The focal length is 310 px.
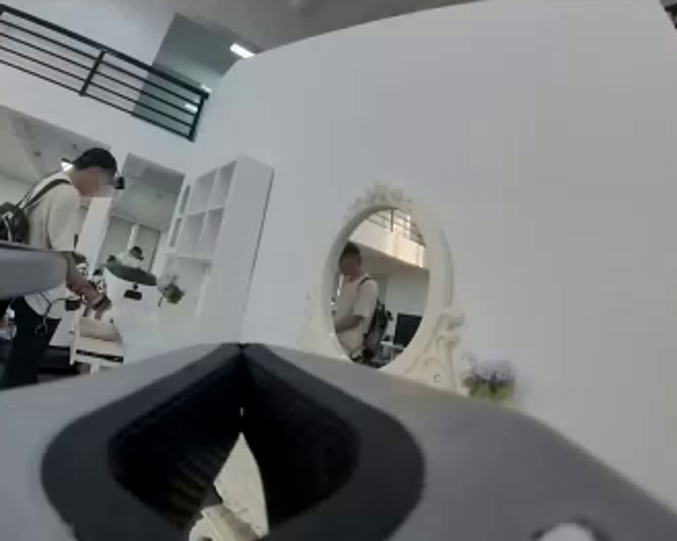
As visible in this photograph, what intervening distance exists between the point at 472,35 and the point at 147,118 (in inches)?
143.86

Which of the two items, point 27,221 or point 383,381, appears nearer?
point 383,381

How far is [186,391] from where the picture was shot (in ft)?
0.259

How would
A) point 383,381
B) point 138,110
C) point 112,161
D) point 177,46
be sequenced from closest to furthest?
point 383,381 < point 112,161 < point 138,110 < point 177,46

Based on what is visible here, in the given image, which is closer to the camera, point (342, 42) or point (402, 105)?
point (402, 105)

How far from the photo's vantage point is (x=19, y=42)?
1634 mm

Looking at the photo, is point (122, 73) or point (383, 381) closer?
point (383, 381)

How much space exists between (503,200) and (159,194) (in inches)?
189.24

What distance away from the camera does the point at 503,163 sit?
2.981 ft

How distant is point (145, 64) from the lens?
9.480ft

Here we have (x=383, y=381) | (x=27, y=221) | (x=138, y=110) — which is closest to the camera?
(x=383, y=381)

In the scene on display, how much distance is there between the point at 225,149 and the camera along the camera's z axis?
8.267 feet

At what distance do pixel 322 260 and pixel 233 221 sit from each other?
64.3cm

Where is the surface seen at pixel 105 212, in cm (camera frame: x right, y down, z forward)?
(-244.4, -50.7, 265.0)

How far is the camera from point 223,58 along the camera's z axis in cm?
404.2

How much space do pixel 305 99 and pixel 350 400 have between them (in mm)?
2006

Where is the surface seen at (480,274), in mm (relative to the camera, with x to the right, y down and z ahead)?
(404, 23, 918)

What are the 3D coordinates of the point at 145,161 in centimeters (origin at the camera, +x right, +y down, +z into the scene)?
(-227.5, -123.6, 303.0)

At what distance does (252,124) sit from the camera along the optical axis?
2.245 metres

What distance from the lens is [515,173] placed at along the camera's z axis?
880mm

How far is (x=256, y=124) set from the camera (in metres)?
2.174

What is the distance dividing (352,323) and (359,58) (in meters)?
1.337

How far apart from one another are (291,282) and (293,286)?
31 mm
